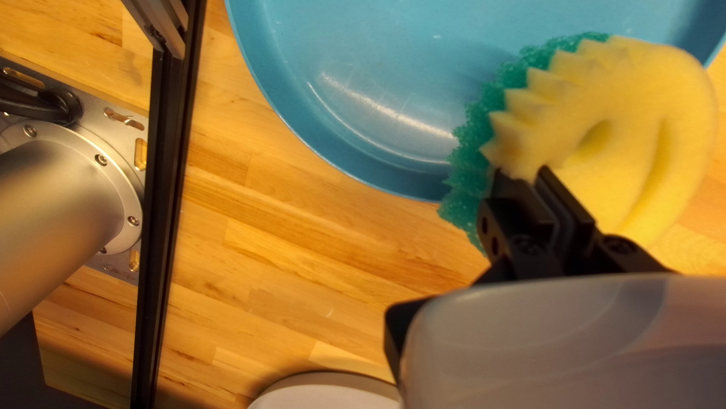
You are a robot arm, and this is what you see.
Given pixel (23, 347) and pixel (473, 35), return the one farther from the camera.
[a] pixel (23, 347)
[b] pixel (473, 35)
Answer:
[a]
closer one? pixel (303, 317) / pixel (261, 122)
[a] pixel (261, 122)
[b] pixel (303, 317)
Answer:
[a]
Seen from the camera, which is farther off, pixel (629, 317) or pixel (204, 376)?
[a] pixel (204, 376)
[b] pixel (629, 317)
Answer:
[a]
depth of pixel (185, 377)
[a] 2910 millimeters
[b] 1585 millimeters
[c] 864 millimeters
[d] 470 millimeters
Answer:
[d]
